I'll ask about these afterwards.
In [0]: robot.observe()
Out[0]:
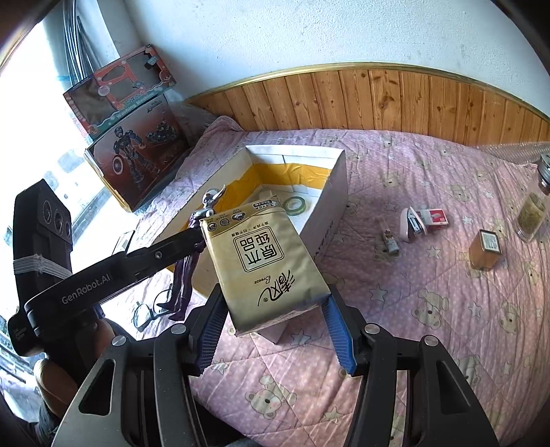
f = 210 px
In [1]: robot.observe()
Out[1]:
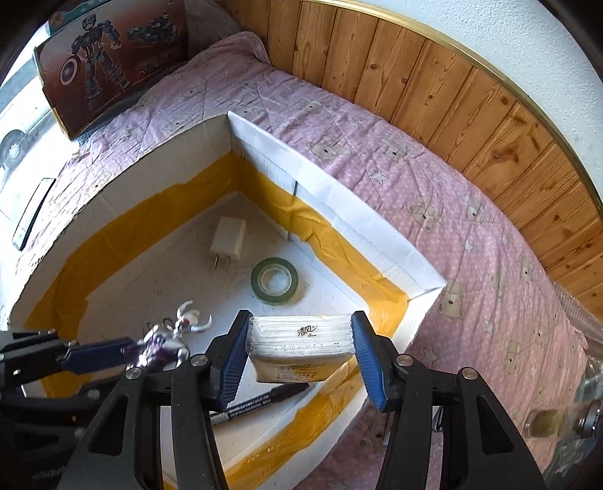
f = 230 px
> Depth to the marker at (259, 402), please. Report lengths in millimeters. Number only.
178
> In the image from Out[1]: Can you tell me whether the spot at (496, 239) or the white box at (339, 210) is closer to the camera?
white box at (339, 210)
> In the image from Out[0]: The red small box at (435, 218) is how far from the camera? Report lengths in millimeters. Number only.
302
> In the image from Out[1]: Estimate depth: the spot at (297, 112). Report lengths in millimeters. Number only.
364
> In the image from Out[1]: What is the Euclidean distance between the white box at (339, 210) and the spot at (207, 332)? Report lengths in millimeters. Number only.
168
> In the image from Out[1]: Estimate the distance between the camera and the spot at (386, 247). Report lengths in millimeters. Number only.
146
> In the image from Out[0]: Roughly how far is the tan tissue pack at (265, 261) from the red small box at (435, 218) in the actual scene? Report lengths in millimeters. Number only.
354
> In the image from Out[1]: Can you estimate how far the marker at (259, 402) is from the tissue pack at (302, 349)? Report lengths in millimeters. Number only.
123
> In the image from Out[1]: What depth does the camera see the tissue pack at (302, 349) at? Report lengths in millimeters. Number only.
103
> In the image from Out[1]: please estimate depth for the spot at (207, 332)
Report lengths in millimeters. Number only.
207
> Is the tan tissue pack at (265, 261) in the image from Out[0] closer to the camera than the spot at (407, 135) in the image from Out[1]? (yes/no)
yes
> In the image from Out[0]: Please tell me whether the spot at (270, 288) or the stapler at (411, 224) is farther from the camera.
stapler at (411, 224)
